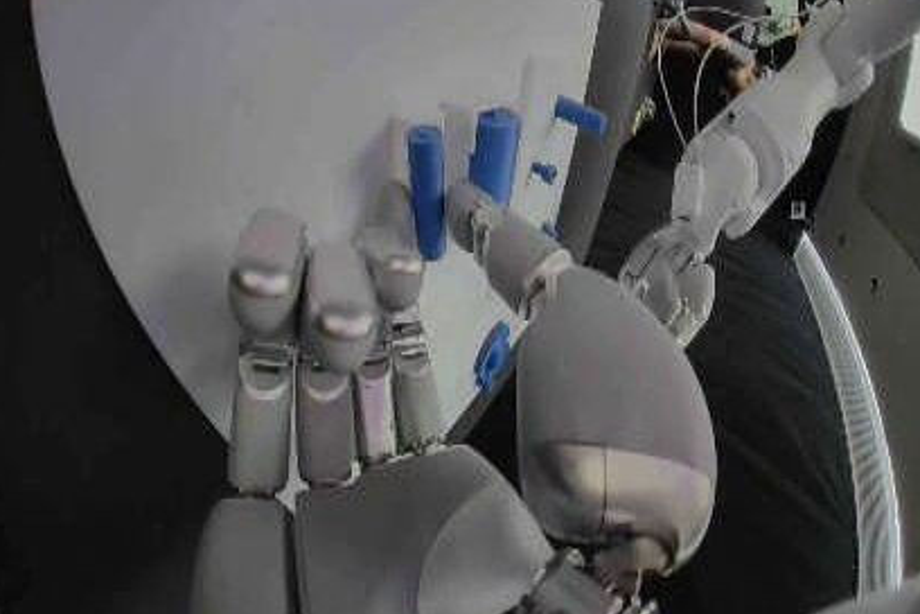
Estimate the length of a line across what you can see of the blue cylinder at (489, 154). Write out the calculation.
True size ≈ 2.2 cm
Edge pixels: (473, 152), (516, 158)
Size in the image = sqrt((516 - 473)^2 + (158 - 152)^2) = 43 px
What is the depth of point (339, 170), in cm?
11.3
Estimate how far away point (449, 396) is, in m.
0.313
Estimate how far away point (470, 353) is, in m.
0.310
